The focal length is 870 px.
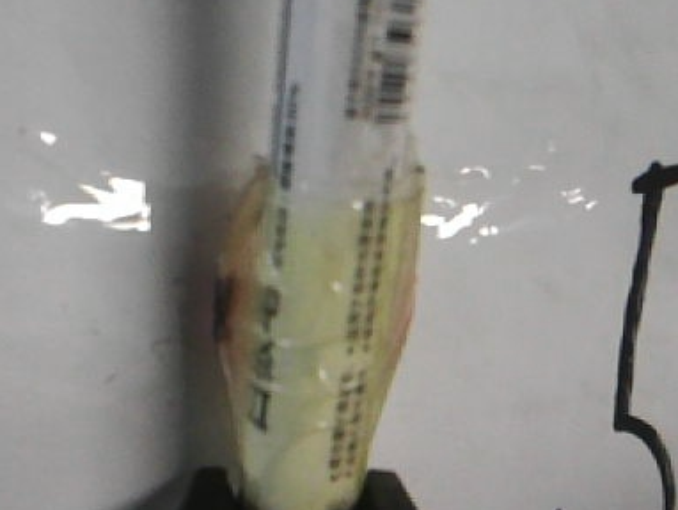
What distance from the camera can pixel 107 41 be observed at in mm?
104

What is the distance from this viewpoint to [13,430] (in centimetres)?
10.9

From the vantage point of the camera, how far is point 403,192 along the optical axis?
9.6 cm

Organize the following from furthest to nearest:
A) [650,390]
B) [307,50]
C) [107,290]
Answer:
[650,390] → [107,290] → [307,50]

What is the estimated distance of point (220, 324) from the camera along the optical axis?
107mm

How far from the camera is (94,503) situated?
0.113m

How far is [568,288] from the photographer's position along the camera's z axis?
150 millimetres

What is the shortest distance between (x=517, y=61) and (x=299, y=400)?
6.6 centimetres

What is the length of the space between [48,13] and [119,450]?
0.180 feet

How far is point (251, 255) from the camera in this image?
0.098 meters

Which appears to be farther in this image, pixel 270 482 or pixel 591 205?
pixel 591 205

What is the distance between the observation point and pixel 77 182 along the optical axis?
4.17 inches

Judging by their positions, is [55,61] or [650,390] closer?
[55,61]

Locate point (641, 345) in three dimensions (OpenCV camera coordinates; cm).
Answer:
(5.5, 1.6, 16.1)

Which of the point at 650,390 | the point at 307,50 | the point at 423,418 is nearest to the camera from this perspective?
the point at 307,50

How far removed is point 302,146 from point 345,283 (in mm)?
15

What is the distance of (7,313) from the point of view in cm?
10.6

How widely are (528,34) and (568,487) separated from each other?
0.267 feet

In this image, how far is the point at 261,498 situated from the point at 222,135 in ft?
0.151

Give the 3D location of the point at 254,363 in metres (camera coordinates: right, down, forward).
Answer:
(-0.010, 0.012, 0.098)

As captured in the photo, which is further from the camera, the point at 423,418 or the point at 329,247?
the point at 423,418

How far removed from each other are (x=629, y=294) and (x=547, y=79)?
0.043m

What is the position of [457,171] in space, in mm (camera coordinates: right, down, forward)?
(18, -13, 133)
